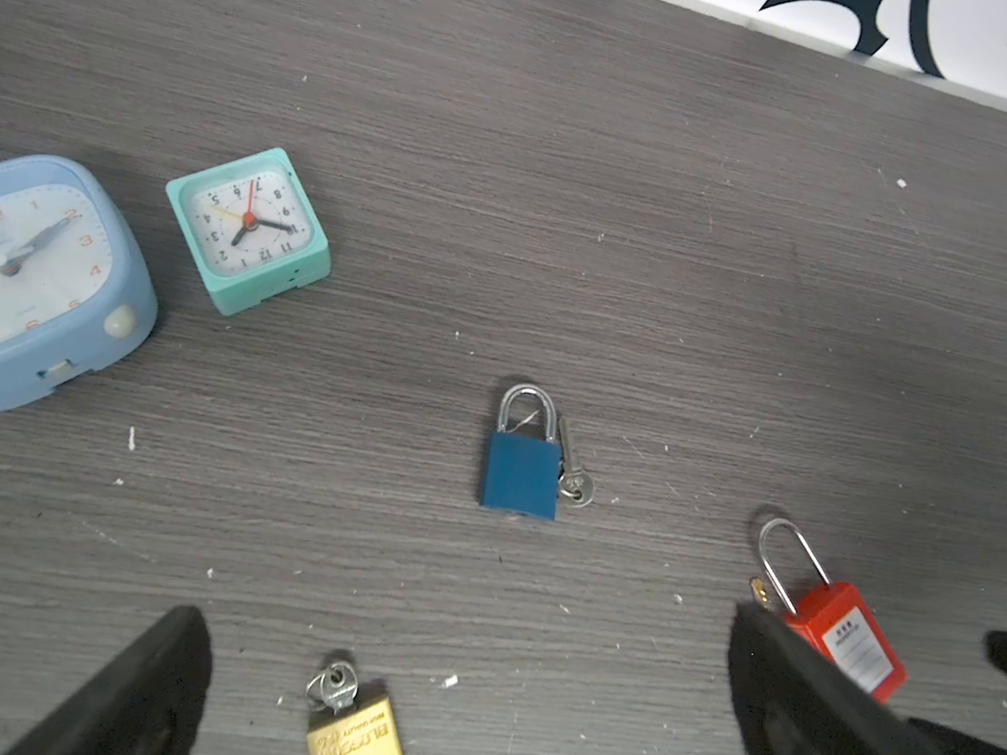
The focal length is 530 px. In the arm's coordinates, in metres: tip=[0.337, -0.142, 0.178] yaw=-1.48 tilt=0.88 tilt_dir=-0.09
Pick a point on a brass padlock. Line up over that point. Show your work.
Brass padlock: pixel (354, 748)
Where the gripper would land: (381, 602)
Error right in the image ≈ -0.010 m
Error up in the image ≈ -0.049 m
Image right, in the arm's axes = (cos(yaw), sin(yaw)) = (cos(-1.48), sin(-1.48)) = (0.091, -0.996)
Image up, in the arm's axes = (-sin(yaw), cos(yaw)) = (0.996, 0.091)
Move = error right * image right + error up * image up = -0.010 * (0.091, -0.996) + (-0.049) * (0.996, 0.091) = (-0.050, 0.006) m
New position = tip + move = (0.337, -0.142) + (-0.050, 0.006) = (0.287, -0.136) m
Length of the move = sqrt((-0.050)^2 + 0.006^2) = 0.050 m
Already lined up (within 0.02 m)? 0.050 >= 0.02, so no
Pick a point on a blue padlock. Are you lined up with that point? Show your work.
Blue padlock: pixel (521, 469)
Where the gripper would land: (381, 602)
Error right in the image ≈ 0.064 m
Error up in the image ≈ 0.055 m
Image right, in the arm's axes = (cos(yaw), sin(yaw)) = (cos(-1.48), sin(-1.48)) = (0.091, -0.996)
Image up, in the arm's axes = (-sin(yaw), cos(yaw)) = (0.996, 0.091)
Move = error right * image right + error up * image up = 0.064 * (0.091, -0.996) + 0.055 * (0.996, 0.091) = (0.061, -0.059) m
New position = tip + move = (0.337, -0.142) + (0.061, -0.059) = (0.398, -0.201) m
Length of the move = sqrt(0.061^2 + (-0.059)^2) = 0.085 m
Lined up (within 0.02 m)? 0.085 >= 0.02, so no
